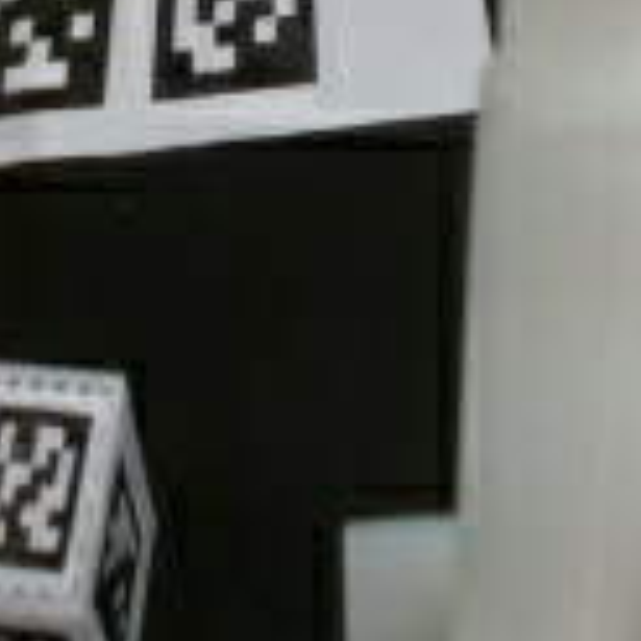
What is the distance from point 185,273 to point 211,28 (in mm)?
55

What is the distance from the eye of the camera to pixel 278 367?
199 mm

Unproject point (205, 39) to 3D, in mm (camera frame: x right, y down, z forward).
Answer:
(-34, -47, 246)

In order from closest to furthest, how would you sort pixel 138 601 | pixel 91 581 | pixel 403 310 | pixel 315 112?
pixel 91 581
pixel 138 601
pixel 403 310
pixel 315 112

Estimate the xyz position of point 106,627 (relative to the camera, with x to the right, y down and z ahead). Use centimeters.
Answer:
(-4.1, 3.3, 15.7)

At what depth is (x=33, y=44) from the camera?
0.816 ft

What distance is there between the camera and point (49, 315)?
209 millimetres

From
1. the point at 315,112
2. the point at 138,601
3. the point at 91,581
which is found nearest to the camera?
the point at 91,581

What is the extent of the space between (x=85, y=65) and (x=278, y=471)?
0.102m

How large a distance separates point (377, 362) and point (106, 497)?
7.1 centimetres

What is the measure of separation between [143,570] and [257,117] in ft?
0.282

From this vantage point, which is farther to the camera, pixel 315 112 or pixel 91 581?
pixel 315 112

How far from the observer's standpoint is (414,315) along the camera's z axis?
203mm

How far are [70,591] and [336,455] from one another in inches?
2.59

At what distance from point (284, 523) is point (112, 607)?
0.041 meters

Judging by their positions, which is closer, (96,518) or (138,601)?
(96,518)

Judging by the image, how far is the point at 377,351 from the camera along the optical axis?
199 millimetres

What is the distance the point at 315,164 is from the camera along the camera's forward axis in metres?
0.225

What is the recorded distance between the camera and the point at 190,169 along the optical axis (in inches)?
8.90

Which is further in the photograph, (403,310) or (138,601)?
(403,310)

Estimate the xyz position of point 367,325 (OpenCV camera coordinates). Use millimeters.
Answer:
(12, 1, 203)

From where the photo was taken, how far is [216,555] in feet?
0.593

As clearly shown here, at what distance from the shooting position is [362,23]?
0.804 feet
